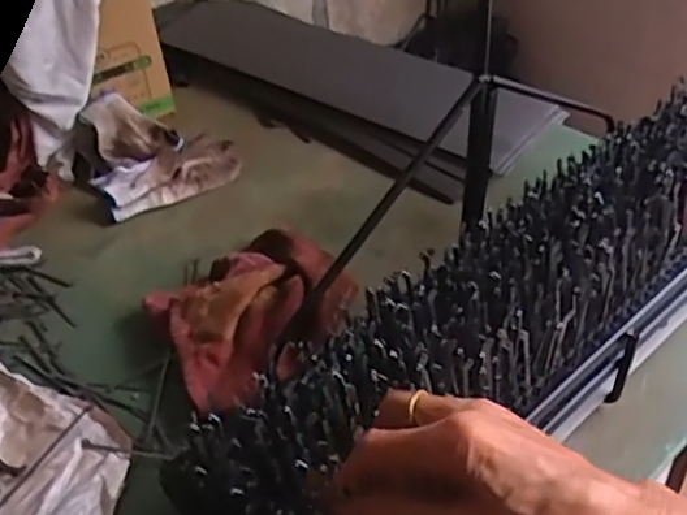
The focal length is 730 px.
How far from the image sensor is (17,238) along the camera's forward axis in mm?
804

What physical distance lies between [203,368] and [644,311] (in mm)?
356

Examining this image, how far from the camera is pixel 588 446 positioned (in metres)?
0.570

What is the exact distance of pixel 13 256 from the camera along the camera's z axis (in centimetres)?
77.6

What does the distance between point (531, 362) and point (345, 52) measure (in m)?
0.647

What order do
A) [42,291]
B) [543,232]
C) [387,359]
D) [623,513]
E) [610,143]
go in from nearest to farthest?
[623,513] < [387,359] < [543,232] < [610,143] < [42,291]

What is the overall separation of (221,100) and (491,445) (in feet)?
2.819

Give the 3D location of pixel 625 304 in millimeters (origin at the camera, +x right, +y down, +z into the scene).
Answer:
(212, 36, 553)

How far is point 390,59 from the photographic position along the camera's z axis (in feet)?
3.295

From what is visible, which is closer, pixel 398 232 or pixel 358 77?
pixel 398 232

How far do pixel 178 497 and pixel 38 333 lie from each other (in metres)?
0.294

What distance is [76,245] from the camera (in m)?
0.819

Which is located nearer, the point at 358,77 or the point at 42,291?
the point at 42,291

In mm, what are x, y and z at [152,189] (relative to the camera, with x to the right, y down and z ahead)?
(-236, -84, 906)

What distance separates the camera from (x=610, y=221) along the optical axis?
558 millimetres

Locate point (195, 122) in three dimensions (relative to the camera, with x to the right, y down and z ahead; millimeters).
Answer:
(-212, -193, 1051)

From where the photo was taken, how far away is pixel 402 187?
88.1 centimetres

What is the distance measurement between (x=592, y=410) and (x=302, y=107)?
609 millimetres

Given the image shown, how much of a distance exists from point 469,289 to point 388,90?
1.844 feet

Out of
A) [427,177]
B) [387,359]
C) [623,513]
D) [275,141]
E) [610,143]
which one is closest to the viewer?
[623,513]

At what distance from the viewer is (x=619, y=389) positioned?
1.920 ft

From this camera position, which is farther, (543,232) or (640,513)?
(543,232)

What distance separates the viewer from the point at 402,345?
47.6cm
